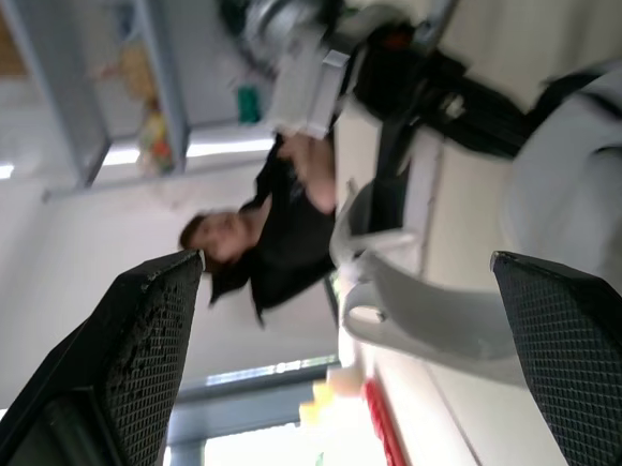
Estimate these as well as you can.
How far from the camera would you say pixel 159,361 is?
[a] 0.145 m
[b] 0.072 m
b
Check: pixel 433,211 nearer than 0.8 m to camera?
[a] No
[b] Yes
b
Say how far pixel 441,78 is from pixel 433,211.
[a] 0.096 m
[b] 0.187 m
b
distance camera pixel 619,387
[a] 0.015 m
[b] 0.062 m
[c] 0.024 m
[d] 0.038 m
b
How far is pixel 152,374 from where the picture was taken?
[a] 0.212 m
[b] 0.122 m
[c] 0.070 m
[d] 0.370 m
c
